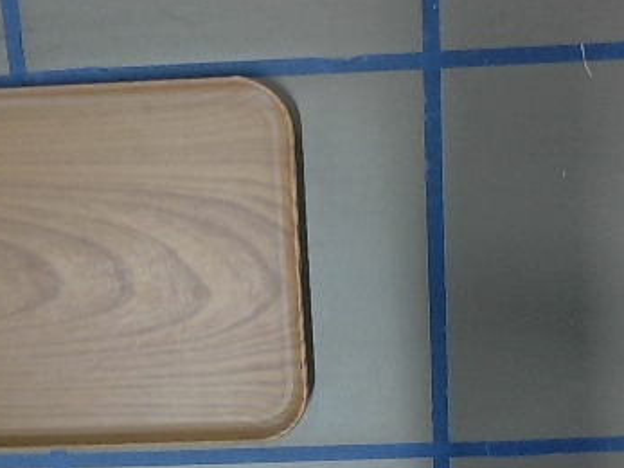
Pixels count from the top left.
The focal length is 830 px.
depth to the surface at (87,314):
51.5 cm
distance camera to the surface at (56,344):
52.0 cm
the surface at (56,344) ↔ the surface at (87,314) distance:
2.8 cm
